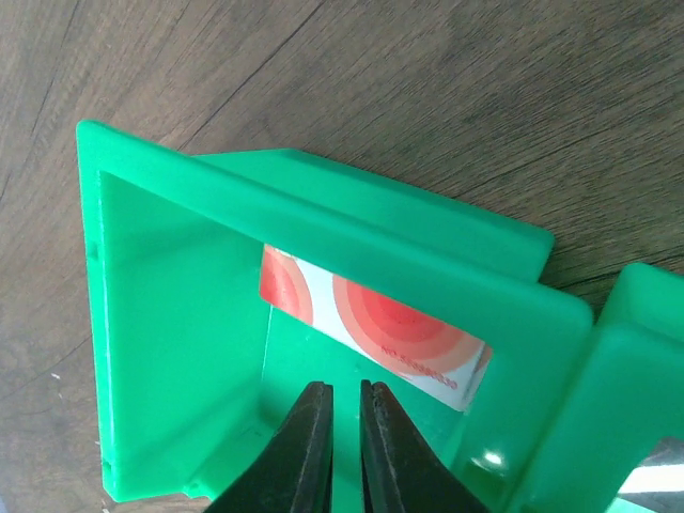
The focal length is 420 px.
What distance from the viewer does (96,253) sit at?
0.381ft

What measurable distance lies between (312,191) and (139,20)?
0.147 metres

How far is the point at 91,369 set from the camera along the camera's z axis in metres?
0.324

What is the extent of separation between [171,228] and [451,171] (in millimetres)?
91

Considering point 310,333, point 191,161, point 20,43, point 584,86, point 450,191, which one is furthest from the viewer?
point 20,43

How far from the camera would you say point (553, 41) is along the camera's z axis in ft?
0.370

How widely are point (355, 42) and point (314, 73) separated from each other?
0.019 metres

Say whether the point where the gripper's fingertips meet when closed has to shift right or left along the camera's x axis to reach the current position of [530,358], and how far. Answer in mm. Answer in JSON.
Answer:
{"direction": "right", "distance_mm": 26}

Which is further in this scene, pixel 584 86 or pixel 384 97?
pixel 384 97

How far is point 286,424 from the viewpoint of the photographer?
0.071 m

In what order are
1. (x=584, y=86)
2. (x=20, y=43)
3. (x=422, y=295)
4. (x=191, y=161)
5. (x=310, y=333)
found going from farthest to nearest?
(x=20, y=43), (x=310, y=333), (x=584, y=86), (x=191, y=161), (x=422, y=295)

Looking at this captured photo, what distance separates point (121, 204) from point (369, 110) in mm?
86

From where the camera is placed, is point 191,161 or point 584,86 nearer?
point 191,161

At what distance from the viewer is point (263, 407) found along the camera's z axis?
0.713 ft

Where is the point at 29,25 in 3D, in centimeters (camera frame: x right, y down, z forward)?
(-18.5, -13.8, 24.6)

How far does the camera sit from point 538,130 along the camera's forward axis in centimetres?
12.1

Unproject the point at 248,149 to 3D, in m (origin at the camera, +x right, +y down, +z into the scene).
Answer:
(-0.040, -0.047, 0.180)

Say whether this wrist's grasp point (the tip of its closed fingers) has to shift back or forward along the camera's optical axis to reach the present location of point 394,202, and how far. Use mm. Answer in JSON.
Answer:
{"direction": "forward", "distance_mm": 33}

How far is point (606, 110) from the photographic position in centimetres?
11.1

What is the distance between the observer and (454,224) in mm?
120

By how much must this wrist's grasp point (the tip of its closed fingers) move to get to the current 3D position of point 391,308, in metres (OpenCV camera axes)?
(0.015, -0.017, 0.041)

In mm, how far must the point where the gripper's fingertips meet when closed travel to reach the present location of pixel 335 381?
92

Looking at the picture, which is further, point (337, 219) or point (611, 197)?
point (611, 197)

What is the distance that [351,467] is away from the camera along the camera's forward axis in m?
0.193

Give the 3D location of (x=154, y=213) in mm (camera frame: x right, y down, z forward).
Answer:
(-54, -13, 121)

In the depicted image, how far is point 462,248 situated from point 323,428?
0.058 metres

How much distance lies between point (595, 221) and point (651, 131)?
2.6 centimetres
